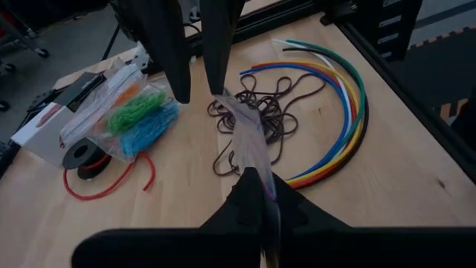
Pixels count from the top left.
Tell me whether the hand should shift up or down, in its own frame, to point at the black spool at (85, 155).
Down
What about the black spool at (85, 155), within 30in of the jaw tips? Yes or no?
Yes
